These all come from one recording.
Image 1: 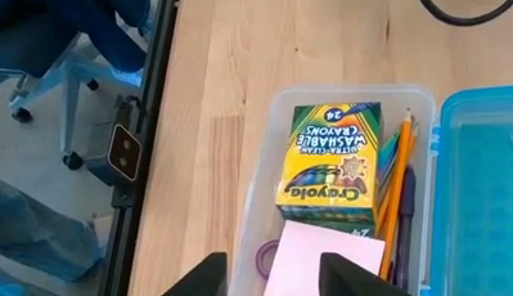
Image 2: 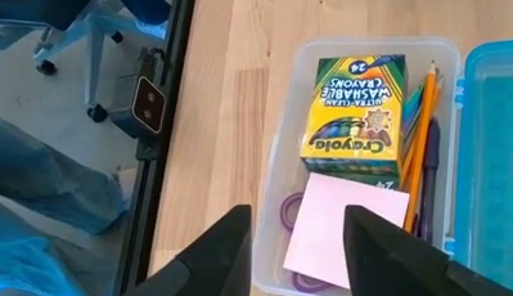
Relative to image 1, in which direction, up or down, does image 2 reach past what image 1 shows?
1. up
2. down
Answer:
2.
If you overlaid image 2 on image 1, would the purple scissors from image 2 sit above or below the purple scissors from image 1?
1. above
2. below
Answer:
1.
